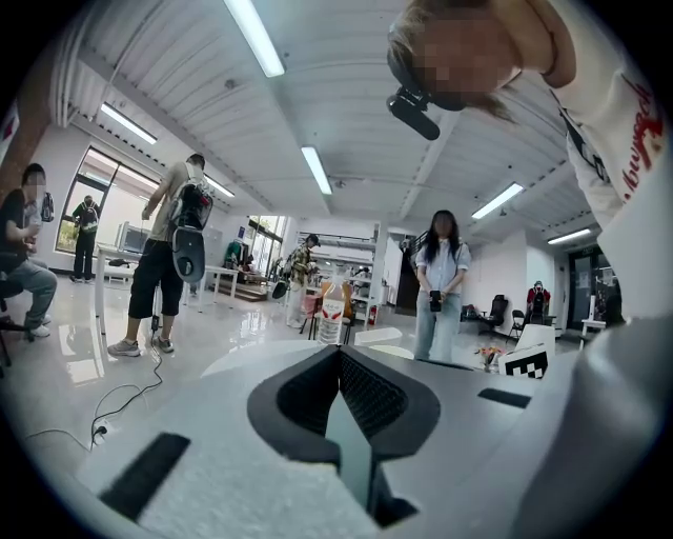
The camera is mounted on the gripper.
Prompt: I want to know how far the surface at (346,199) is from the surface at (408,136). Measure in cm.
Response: 218.3 centimeters

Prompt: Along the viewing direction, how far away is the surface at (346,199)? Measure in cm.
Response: 371.1 centimeters

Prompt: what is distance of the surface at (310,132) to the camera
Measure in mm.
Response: 1842 millimeters

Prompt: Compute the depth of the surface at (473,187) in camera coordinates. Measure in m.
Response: 2.185 meters

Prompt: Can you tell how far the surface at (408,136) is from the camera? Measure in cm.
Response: 165.2 centimeters

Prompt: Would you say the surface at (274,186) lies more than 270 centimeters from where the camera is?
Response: yes

